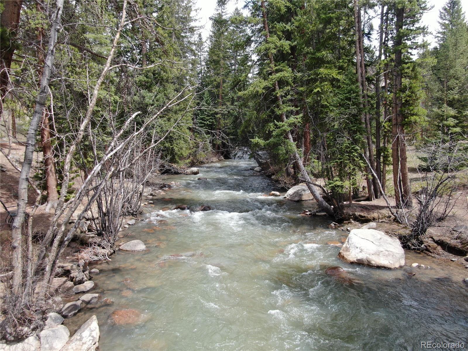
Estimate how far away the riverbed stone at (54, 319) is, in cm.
446.9
